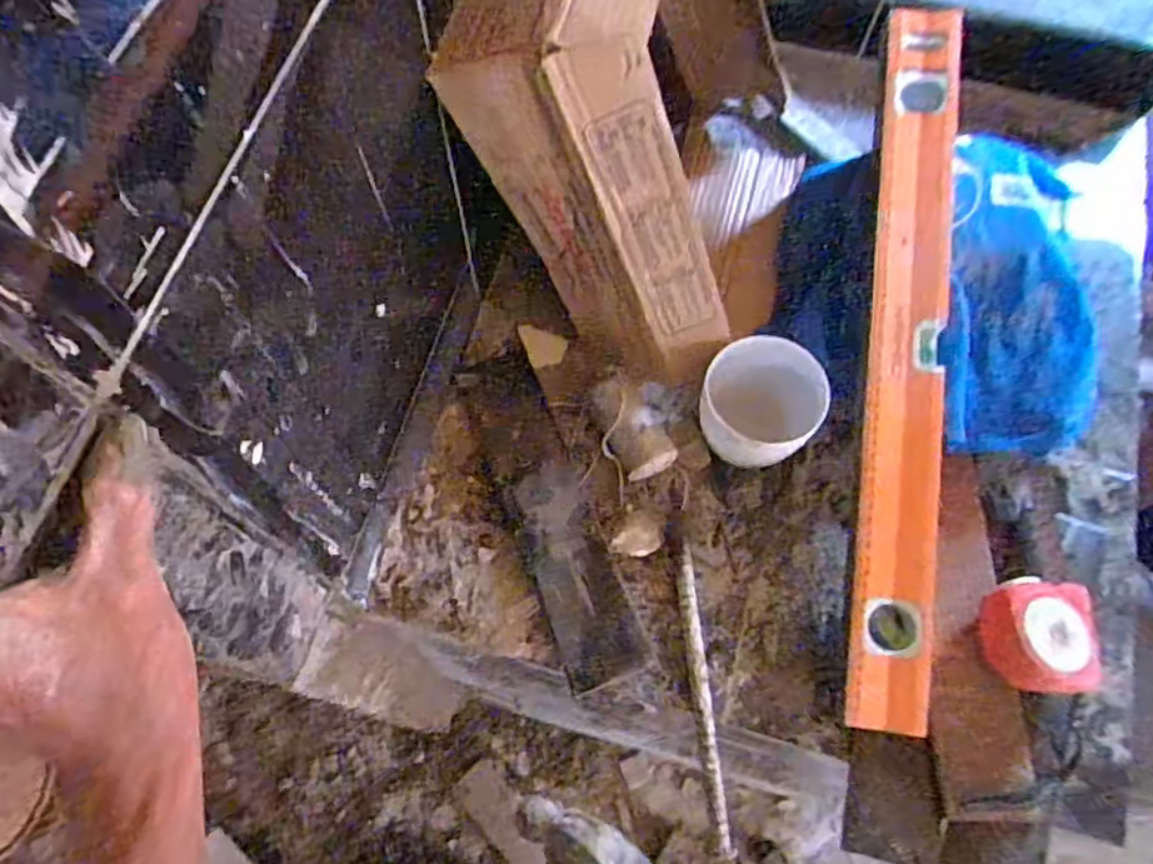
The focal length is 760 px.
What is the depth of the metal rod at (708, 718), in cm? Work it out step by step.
Opposite edges: (679, 540), (726, 861)
Actual span ≈ 24.8 cm
Span in the image = √((726 − 679)² + (861 − 540)²) = 324 px
Distance = focal length × actual span ÷ span in the image = 760 × 24.8 ÷ 324 = 58.2 cm
